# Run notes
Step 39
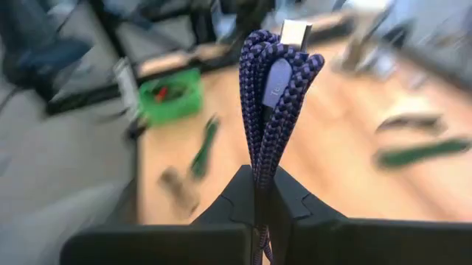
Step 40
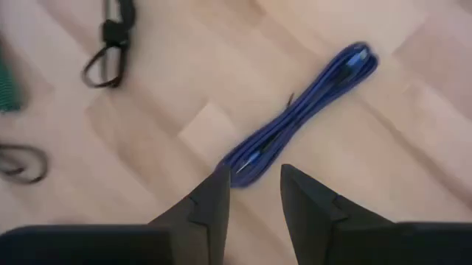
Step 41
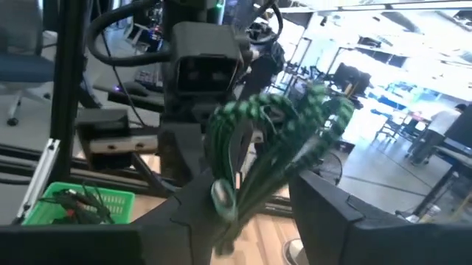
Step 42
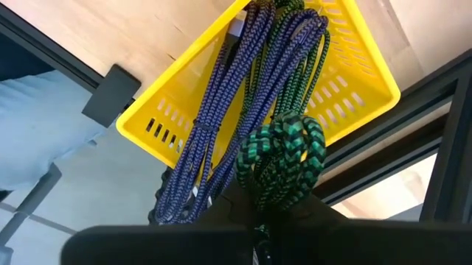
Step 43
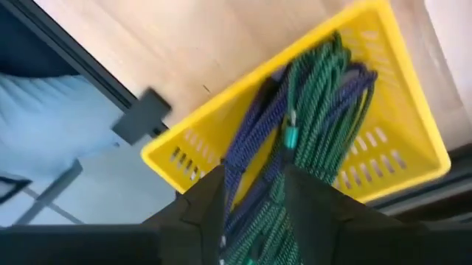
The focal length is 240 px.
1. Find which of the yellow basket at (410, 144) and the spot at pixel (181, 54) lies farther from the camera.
The spot at pixel (181, 54) is farther.
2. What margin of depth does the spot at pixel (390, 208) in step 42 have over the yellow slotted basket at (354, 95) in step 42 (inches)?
6.2 inches behind.
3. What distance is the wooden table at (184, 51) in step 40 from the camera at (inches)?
The depth is 8.5 inches.
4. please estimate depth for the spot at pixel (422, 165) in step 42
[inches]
It's roughly 10.8 inches from the lens.
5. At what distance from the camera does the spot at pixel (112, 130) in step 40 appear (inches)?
It's about 8.5 inches away.
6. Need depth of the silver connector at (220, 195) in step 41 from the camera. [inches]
3.3 inches.
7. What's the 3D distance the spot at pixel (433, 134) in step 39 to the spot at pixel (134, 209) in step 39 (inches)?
Straight line: 23.0 inches.
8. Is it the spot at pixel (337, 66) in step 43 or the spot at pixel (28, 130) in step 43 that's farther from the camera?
The spot at pixel (28, 130) in step 43 is further away.
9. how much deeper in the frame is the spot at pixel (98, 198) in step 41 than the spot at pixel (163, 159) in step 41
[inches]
11.1 inches, approximately.
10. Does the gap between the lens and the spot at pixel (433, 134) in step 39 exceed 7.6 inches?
Yes
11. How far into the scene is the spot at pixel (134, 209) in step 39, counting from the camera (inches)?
Its depth is about 17.1 inches.
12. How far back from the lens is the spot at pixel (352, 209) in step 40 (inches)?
Roughly 2.6 inches.
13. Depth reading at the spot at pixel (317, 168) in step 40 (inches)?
8.1 inches.
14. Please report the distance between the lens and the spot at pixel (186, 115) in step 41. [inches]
The camera is 7.5 inches from the spot at pixel (186, 115) in step 41.
